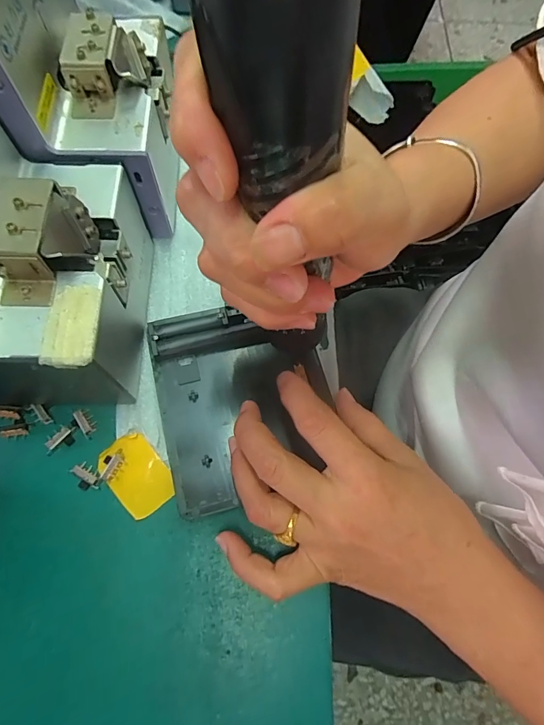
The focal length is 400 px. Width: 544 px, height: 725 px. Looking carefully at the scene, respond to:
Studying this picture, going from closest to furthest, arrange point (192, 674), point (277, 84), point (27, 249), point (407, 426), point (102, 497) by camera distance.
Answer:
point (277, 84) < point (27, 249) < point (192, 674) < point (102, 497) < point (407, 426)

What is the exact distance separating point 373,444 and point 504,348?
93 mm

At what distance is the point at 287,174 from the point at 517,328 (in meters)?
0.163

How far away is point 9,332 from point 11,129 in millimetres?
113

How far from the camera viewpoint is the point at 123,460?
9.85 inches

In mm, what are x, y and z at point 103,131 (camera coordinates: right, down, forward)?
(-101, -139, 245)

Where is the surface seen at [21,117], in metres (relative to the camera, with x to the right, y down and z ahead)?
(-0.132, -0.129, 0.214)

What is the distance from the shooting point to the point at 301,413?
0.210 metres

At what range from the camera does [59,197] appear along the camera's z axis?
8.14 inches

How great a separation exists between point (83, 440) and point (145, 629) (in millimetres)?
116

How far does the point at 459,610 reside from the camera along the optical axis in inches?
7.47

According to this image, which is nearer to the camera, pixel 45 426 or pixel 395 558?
pixel 395 558

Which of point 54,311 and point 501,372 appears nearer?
point 54,311

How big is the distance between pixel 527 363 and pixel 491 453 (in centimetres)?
5.6

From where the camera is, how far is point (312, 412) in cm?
20.8

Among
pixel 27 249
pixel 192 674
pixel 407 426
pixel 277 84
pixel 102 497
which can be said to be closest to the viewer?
pixel 277 84

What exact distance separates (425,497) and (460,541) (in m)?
0.027

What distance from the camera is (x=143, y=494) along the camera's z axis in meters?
0.245

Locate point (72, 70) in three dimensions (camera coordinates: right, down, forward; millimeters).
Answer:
(-114, -167, 234)

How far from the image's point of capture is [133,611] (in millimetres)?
226

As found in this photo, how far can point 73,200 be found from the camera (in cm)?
21.2

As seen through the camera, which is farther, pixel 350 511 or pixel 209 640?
pixel 209 640

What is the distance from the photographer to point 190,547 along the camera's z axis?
23.6cm
